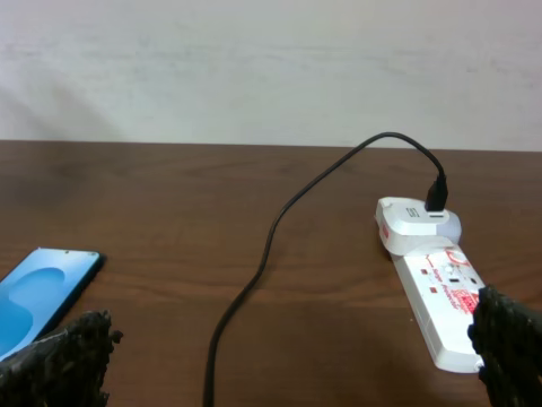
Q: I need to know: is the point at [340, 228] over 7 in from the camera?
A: Yep.
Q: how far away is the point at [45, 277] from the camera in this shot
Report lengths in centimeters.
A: It's roughly 33.3 cm from the lens.
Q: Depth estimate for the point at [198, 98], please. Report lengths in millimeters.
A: The point at [198, 98] sits about 588 mm away.
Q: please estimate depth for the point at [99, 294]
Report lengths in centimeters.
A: Estimated at 33.0 cm.
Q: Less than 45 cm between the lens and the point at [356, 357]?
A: Yep.
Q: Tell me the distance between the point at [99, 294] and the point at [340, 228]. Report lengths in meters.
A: About 0.256 m apart.
